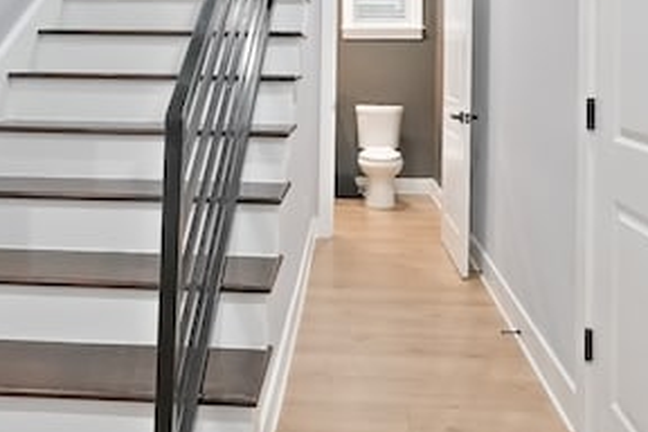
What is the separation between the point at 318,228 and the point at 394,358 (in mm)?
2021

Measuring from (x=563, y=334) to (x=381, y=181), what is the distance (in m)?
3.68

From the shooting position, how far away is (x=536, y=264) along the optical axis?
3.06 metres

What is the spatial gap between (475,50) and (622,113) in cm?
266

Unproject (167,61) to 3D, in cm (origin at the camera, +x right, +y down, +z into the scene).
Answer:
(-63, -62, 288)

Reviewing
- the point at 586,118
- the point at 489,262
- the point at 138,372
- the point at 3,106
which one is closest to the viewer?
the point at 138,372

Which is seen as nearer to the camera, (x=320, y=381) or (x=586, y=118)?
(x=586, y=118)

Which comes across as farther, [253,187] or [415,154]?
[415,154]

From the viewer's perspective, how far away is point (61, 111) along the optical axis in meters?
2.74

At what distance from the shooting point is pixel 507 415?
2.62 m

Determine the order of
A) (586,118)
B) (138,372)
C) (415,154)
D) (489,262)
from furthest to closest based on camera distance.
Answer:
1. (415,154)
2. (489,262)
3. (586,118)
4. (138,372)

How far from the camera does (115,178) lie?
8.16ft

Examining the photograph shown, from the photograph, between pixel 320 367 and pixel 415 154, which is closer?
pixel 320 367

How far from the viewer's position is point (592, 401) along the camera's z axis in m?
2.35

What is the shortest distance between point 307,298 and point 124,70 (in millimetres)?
1507

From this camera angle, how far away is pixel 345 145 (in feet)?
22.4

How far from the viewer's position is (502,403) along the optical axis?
2.70 metres

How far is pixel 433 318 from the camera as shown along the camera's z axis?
3571mm

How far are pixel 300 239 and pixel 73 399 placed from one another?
1.71 m

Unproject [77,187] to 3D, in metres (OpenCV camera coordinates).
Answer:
(-0.79, -0.10, 2.34)

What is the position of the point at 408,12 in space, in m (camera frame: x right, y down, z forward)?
(0.78, -1.89, 6.62)

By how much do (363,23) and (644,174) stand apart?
503 cm

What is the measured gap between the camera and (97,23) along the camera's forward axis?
3112 mm
